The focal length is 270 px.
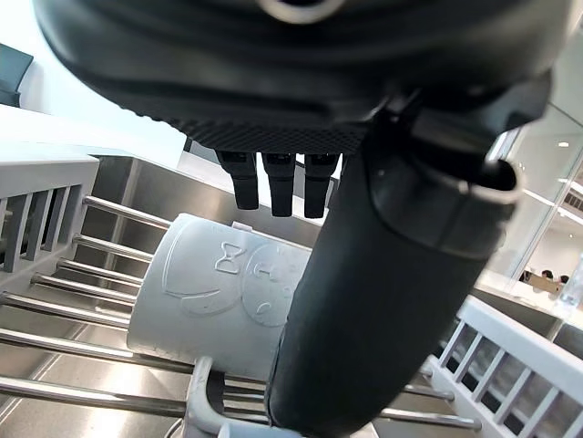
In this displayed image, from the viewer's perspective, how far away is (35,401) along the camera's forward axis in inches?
4.68

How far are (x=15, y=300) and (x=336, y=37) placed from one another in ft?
0.711

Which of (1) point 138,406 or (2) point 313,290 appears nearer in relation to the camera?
(2) point 313,290

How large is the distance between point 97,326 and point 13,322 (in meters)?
0.042

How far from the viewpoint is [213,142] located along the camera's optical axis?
0.261 ft

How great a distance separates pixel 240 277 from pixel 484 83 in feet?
0.371

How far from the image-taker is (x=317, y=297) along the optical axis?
64 millimetres

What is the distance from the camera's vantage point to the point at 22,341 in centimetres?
14.2

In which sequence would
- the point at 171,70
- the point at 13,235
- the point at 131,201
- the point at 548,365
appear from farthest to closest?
1. the point at 131,201
2. the point at 548,365
3. the point at 13,235
4. the point at 171,70

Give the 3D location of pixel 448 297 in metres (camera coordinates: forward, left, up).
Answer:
(0.054, -0.028, -0.013)

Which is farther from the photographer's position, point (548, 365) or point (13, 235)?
point (548, 365)

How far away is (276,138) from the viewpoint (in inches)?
2.92

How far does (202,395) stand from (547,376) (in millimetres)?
225

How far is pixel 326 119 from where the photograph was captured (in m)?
0.052

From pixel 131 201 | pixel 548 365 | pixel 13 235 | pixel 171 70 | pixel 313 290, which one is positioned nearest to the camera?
pixel 171 70

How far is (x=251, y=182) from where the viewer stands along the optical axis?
0.457 ft

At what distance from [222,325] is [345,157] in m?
0.091

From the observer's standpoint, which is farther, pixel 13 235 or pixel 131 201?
pixel 131 201

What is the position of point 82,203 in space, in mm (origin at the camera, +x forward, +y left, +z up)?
(210, 172, 21)

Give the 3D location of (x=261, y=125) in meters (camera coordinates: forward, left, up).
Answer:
(0.067, 0.011, 0.026)

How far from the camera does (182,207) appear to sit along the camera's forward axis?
1.104 ft

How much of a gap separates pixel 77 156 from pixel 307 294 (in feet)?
0.723

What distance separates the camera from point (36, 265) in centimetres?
17.5
